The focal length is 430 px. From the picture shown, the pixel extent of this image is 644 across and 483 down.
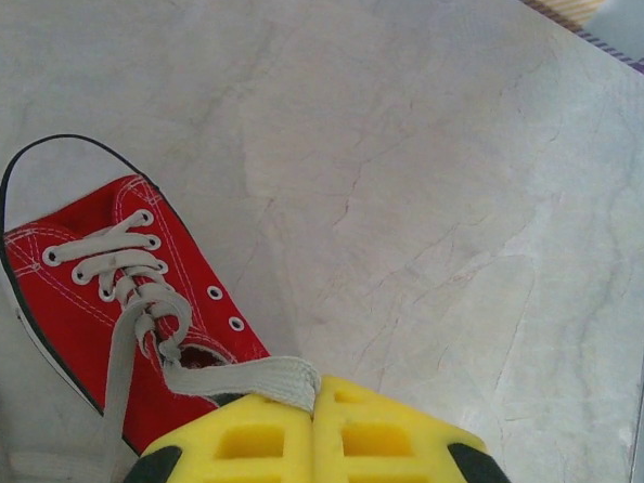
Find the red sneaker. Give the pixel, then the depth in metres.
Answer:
(73,303), 0.192 metres

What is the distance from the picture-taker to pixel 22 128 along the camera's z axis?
266 mm

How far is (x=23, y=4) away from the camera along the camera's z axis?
31.8 centimetres

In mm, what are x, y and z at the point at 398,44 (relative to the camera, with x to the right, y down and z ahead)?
(77, -197, 427)

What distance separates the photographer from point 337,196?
308 mm

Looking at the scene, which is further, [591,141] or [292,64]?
[591,141]

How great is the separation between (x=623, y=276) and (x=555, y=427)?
0.511ft

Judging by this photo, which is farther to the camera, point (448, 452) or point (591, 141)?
point (591, 141)

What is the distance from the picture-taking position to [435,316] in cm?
28.0

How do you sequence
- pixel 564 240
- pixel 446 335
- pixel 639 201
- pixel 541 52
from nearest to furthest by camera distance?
pixel 446 335 < pixel 564 240 < pixel 639 201 < pixel 541 52

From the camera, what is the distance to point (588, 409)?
10.87 inches

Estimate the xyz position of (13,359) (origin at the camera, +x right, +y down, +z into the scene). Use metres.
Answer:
(-0.151, 0.058, 0.202)

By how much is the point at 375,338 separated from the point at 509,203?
0.582ft

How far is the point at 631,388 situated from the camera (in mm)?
294

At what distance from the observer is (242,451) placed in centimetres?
7.3

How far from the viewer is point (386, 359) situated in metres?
0.256

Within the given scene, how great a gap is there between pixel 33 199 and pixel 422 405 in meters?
0.234

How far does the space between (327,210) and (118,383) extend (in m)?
0.176
